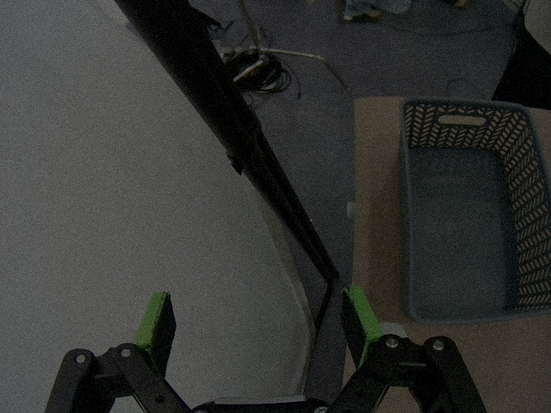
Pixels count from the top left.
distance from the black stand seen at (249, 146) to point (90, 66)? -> 52.6cm.
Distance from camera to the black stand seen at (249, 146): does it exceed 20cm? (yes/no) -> Yes.
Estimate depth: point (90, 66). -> 54.8cm.
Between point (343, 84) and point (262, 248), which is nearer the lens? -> Point (262, 248).
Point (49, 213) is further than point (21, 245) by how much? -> 5.9cm.
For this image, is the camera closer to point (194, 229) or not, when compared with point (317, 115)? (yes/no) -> Yes.
